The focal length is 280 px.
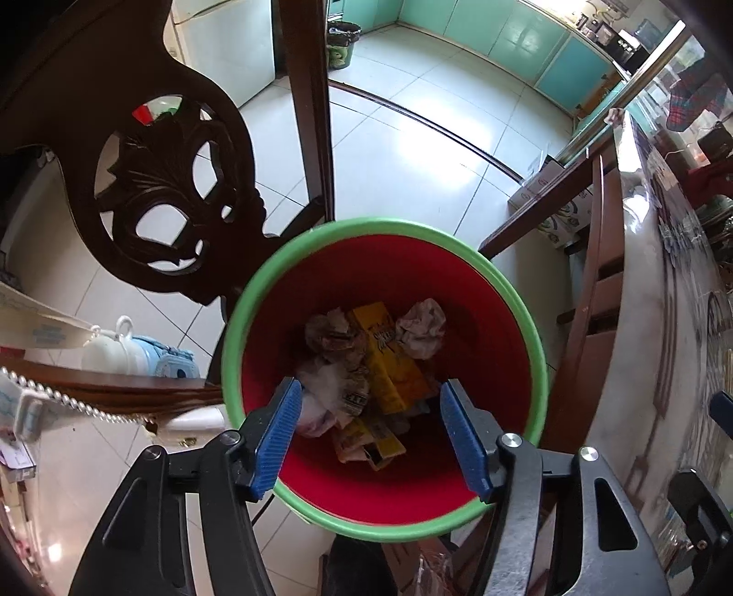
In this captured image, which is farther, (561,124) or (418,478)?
(561,124)

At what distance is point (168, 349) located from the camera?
28.1 centimetres

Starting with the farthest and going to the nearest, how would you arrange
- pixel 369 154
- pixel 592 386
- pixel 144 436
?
1. pixel 369 154
2. pixel 144 436
3. pixel 592 386

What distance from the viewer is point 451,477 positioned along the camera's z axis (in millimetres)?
217

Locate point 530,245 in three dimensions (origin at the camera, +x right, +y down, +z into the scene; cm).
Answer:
(68.9, -27.1, 102.9)

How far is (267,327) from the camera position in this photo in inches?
8.04

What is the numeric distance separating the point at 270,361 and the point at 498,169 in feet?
4.340

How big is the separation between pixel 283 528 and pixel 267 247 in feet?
2.821

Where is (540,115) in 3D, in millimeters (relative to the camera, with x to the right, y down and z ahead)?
(1205, -1350, 1340)

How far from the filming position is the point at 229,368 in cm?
16.8

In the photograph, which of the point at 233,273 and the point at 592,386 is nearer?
the point at 592,386

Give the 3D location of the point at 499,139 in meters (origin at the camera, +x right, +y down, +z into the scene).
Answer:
(0.697, -0.896, 1.173)

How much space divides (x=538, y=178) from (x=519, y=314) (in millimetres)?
990

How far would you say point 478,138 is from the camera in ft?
3.760

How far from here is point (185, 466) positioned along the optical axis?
0.205ft

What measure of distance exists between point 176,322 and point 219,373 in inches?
24.74

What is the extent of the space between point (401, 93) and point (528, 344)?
59.50 inches

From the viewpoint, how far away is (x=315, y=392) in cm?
28.9

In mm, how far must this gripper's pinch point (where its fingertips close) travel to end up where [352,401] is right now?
186

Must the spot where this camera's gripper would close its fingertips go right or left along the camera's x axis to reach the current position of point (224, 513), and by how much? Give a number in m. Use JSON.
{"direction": "left", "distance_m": 0.032}

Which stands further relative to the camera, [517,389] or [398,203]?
[398,203]

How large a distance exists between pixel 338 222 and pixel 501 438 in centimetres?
17.1

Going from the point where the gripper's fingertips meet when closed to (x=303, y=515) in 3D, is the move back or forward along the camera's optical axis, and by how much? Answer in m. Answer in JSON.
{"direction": "forward", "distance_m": 0.022}

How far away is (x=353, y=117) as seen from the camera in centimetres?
106.8

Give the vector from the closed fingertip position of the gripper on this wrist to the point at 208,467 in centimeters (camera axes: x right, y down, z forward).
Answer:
(-4.3, 0.8, -7.2)

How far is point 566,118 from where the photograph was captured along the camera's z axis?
141.7cm

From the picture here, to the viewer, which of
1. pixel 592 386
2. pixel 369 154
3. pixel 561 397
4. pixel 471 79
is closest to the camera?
pixel 592 386
